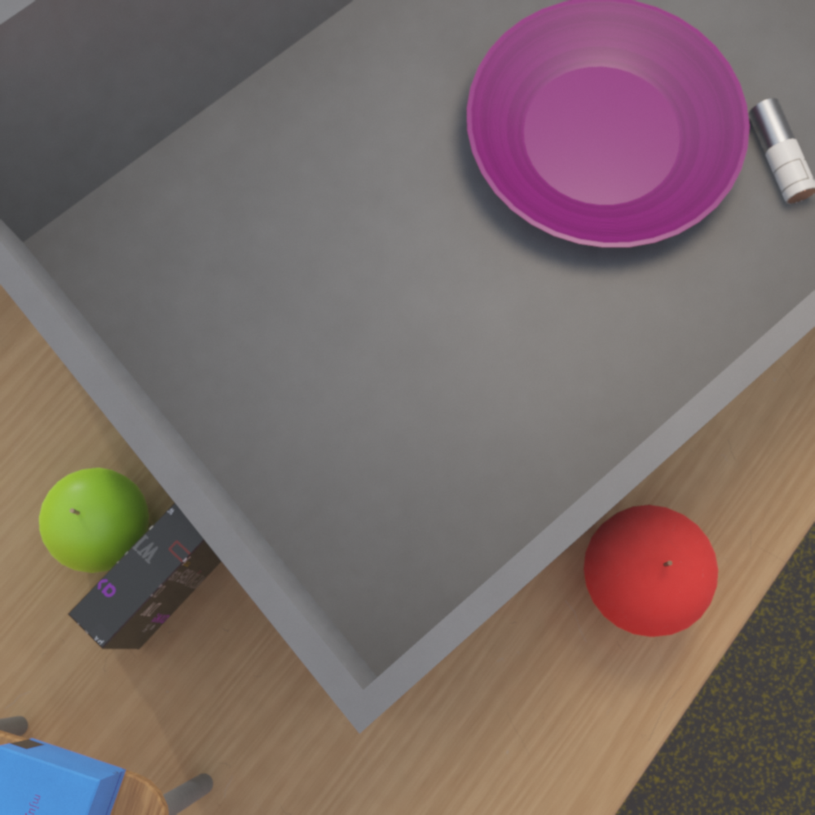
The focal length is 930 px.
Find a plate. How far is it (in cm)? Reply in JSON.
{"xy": [608, 122], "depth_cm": 64.6}
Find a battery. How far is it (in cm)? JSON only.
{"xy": [782, 151], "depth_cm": 62.1}
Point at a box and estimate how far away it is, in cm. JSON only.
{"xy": [147, 583], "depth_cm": 50.6}
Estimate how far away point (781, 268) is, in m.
0.621
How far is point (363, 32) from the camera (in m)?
0.671
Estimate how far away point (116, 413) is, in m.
0.427
